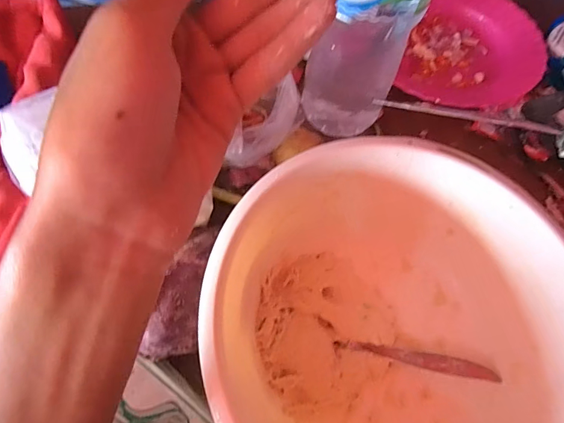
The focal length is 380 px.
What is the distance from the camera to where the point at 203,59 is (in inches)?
5.97

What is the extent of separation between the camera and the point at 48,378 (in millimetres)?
135

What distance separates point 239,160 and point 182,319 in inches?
5.10

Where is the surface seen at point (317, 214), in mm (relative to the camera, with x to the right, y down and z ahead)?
(29, 1, 327)

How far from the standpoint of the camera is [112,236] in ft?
0.40

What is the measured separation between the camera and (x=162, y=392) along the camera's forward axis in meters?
0.27

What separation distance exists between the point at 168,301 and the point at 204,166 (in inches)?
5.51

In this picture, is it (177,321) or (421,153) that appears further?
(421,153)

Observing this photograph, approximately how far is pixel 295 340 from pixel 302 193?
0.11 m

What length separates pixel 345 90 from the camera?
0.34 metres

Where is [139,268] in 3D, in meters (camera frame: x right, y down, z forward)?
(-0.049, 0.019, 0.132)

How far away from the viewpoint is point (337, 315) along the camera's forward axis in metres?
0.32

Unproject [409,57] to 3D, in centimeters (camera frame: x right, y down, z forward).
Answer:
(15.4, -19.0, 45.4)

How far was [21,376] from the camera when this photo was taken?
132 mm

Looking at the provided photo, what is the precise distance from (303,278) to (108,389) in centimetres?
19.2

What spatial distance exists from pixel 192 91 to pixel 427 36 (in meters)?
0.41

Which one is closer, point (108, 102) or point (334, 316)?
point (108, 102)

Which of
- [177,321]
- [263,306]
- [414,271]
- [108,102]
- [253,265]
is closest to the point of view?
[108,102]

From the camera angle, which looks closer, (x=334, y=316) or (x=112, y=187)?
(x=112, y=187)

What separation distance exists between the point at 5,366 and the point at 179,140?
3.71 inches

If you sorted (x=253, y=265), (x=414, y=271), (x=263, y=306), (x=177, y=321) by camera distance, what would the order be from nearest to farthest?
(x=177, y=321), (x=253, y=265), (x=263, y=306), (x=414, y=271)

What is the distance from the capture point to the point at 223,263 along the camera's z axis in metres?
0.24

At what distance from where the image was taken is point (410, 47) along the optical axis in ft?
1.52
